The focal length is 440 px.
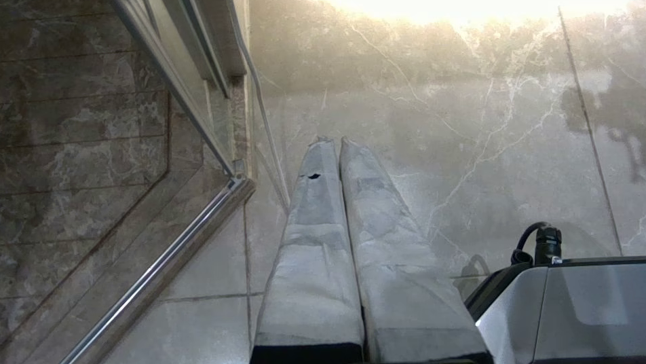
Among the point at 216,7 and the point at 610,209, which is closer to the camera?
the point at 216,7

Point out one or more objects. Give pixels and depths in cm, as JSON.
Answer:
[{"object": "floor", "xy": [440, 115], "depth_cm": 42.7}]

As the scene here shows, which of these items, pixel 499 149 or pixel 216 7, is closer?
pixel 216 7

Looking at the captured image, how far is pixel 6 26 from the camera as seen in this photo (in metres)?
0.42

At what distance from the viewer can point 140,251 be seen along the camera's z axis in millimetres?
379

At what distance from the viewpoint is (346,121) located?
1.403 ft

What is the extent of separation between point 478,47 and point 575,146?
12.9 centimetres

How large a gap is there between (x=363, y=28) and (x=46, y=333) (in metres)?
0.40

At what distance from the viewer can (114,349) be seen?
372 millimetres

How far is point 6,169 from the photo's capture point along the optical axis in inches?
15.24

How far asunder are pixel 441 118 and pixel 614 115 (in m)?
0.16

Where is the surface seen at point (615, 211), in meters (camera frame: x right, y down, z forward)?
(0.256, 0.026, 0.405)

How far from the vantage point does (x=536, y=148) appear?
41.9 cm

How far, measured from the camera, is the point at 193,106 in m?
0.26

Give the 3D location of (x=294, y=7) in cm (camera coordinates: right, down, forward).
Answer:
(-3.1, -18.1, 45.6)

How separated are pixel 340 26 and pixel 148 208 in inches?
10.19

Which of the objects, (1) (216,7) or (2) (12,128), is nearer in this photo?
(1) (216,7)

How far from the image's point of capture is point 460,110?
0.43 meters
